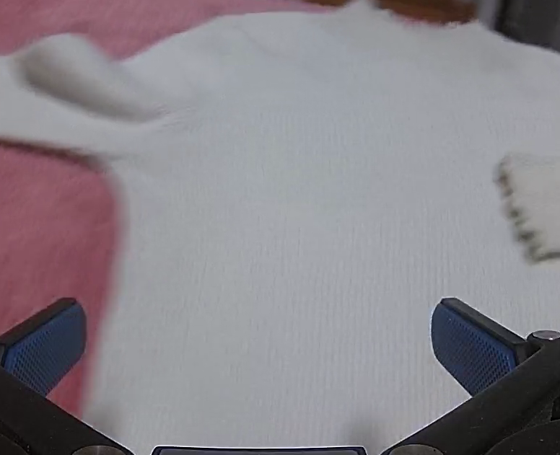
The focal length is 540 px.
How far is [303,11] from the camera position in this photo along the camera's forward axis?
1.583 ft

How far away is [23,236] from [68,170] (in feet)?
0.189

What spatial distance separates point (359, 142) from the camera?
0.348m

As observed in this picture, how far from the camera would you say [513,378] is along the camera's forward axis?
0.084 m

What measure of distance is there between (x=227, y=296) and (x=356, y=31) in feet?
0.914

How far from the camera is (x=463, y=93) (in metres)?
0.395

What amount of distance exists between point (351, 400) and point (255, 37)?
0.298 meters

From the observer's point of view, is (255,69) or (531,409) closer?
(531,409)

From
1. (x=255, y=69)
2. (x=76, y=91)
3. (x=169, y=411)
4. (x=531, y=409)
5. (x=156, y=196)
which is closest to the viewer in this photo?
(x=531, y=409)

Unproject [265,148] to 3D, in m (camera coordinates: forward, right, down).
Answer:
(0.336, -0.009, -0.049)

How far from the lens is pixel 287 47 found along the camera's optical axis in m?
0.412

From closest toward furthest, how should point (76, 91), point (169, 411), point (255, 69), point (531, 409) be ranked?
point (531, 409), point (169, 411), point (76, 91), point (255, 69)

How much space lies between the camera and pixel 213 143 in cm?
33.6

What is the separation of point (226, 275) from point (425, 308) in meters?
0.103

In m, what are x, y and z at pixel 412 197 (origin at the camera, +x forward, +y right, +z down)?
(0.319, 0.080, -0.017)

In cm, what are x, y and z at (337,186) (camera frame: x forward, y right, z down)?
(32.1, 3.4, -2.4)

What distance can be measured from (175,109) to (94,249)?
0.389 ft

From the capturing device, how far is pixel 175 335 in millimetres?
247

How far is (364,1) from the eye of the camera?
464 millimetres

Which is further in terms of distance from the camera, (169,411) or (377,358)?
(377,358)

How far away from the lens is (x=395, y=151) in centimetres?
34.5

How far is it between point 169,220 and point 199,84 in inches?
5.03

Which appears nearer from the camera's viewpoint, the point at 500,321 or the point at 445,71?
the point at 500,321
